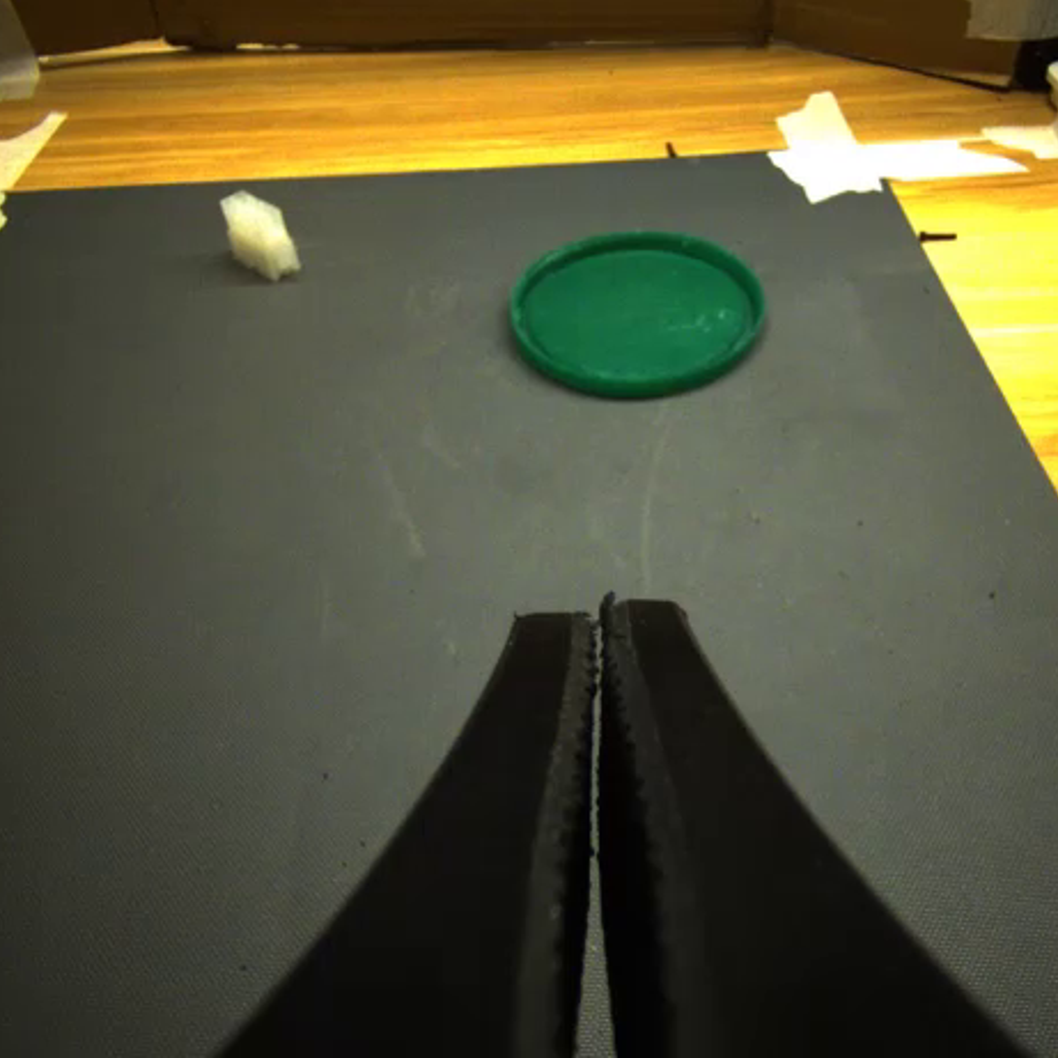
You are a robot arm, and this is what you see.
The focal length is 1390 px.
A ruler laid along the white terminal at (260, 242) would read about 1.3 in.
